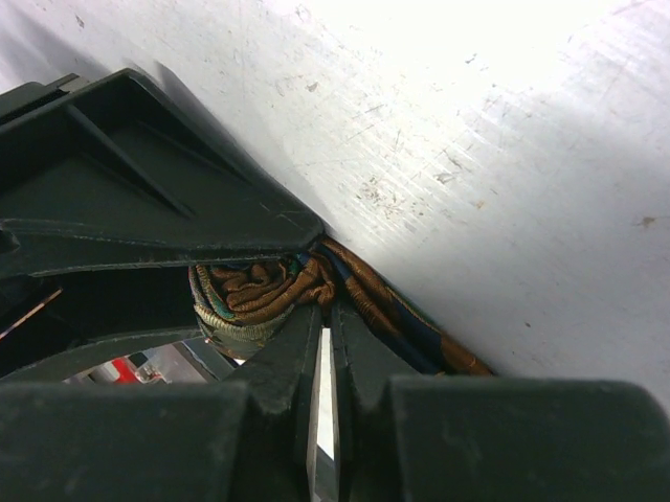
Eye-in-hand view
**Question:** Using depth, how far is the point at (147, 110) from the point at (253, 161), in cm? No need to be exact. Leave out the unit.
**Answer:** 4

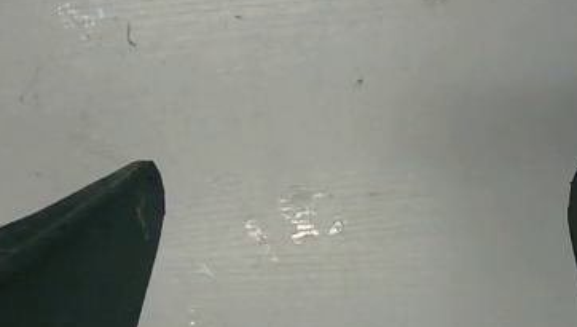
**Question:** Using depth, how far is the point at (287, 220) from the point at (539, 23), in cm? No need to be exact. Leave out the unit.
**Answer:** 15

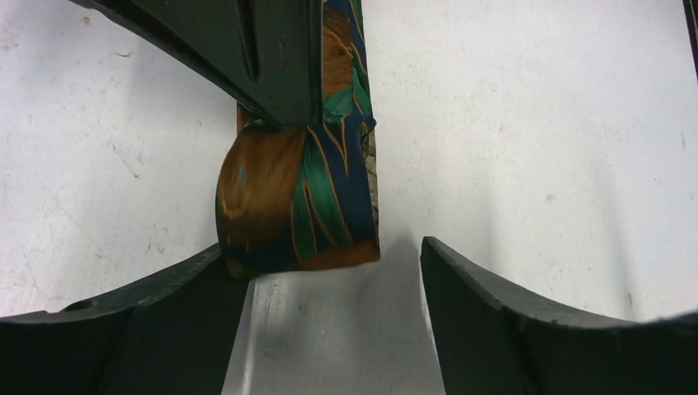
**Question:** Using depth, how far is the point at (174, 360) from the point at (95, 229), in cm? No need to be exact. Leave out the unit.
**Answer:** 10

